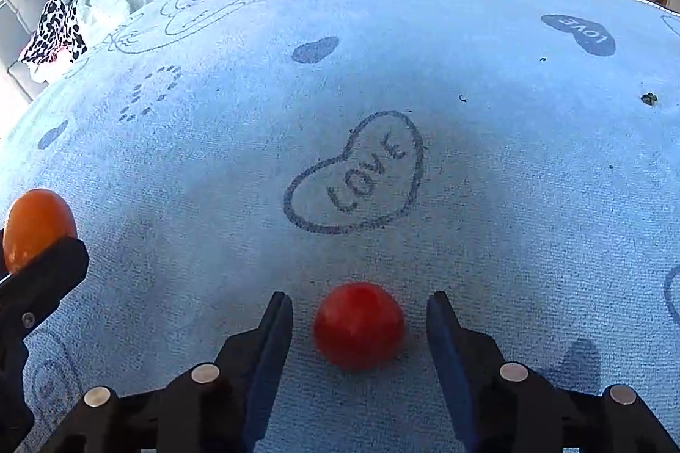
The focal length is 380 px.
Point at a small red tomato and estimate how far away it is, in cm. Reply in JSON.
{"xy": [359, 334], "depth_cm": 11.0}
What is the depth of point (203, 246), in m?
0.158
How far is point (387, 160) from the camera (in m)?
0.178
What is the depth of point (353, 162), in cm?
17.9
